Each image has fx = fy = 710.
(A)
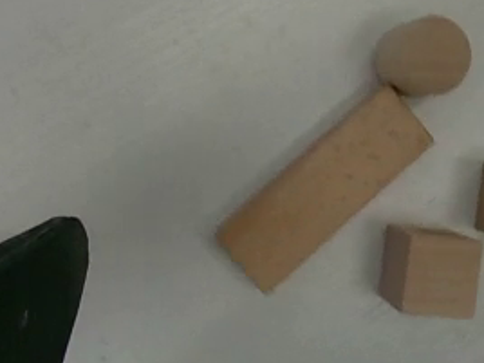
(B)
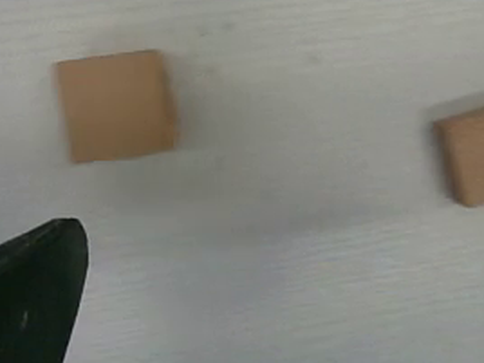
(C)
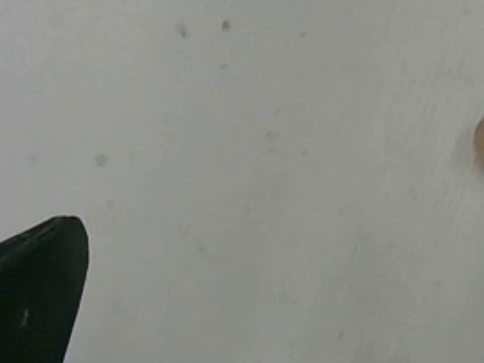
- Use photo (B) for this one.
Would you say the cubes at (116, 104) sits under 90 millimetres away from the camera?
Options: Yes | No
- No
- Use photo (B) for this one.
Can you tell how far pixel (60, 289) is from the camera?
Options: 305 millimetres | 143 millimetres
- 143 millimetres
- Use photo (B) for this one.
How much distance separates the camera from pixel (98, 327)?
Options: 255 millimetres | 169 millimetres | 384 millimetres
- 255 millimetres
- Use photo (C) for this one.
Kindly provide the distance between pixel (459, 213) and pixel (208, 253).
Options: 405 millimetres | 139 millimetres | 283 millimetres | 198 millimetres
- 139 millimetres
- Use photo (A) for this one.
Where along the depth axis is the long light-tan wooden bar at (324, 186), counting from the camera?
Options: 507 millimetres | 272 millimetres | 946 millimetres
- 272 millimetres
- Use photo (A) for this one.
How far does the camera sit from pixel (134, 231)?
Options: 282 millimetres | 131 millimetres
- 282 millimetres
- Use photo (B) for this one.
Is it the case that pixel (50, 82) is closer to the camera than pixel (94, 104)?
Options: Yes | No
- No
